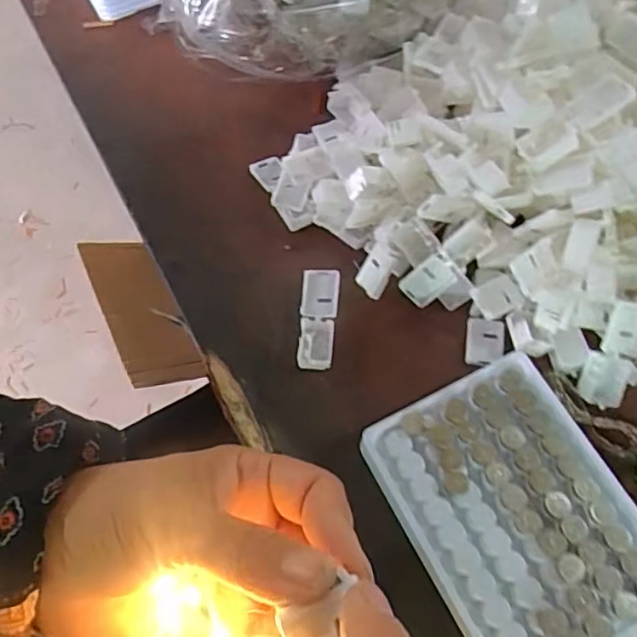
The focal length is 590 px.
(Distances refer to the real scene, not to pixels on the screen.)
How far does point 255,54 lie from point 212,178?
0.284 ft

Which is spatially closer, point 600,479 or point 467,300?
point 600,479

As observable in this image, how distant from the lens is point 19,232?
122.7cm

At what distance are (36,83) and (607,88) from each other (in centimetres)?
141.7

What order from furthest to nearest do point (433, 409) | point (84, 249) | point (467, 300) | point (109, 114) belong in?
point (84, 249), point (109, 114), point (467, 300), point (433, 409)

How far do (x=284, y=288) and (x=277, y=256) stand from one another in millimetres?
22

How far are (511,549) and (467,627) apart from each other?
3.9 cm

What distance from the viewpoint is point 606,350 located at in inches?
11.69

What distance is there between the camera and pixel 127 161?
1.271 ft

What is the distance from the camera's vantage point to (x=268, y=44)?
383 millimetres

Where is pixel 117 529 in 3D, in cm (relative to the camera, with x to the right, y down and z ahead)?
(-6.7, 7.0, 19.5)

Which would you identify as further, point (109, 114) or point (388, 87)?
point (109, 114)

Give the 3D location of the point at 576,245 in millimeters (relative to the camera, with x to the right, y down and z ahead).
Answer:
(126, -35, 285)

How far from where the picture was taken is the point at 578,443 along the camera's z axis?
0.283 metres

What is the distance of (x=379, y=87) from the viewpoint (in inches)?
14.16

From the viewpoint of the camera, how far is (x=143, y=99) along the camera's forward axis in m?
0.411

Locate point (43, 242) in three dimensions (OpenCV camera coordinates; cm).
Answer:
(-57.7, -16.0, 122.6)

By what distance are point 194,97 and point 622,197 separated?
281 millimetres

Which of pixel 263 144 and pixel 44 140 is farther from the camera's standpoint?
pixel 44 140

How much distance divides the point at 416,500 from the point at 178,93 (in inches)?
12.35

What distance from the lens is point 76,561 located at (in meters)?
0.196

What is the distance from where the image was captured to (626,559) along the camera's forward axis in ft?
0.846

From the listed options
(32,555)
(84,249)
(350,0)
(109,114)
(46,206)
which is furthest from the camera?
(46,206)
